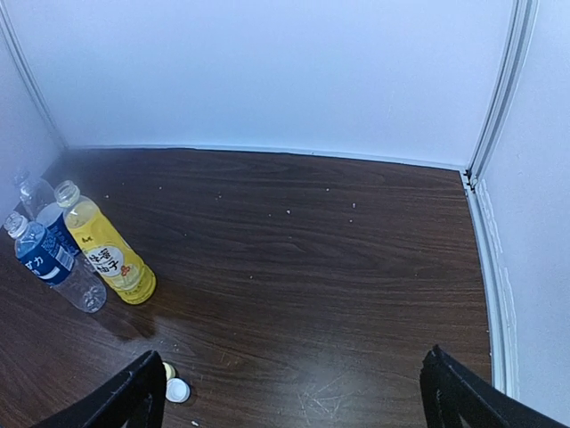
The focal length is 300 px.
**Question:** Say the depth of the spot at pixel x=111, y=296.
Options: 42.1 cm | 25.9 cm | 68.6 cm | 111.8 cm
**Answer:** 42.1 cm

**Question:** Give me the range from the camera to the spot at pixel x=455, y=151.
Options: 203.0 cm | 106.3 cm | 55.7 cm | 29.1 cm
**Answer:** 55.7 cm

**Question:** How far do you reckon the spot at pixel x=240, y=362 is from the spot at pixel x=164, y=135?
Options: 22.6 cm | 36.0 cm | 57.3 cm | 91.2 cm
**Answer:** 57.3 cm

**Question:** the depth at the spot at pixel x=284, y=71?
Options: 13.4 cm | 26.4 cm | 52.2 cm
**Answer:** 52.2 cm

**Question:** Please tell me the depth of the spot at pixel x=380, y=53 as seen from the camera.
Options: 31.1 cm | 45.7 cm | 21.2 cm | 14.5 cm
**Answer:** 45.7 cm

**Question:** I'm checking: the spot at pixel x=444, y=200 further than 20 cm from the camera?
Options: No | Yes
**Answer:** Yes

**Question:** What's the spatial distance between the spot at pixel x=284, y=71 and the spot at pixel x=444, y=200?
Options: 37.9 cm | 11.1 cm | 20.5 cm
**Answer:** 37.9 cm

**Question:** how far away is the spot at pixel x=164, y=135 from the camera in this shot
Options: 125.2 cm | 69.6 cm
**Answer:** 69.6 cm

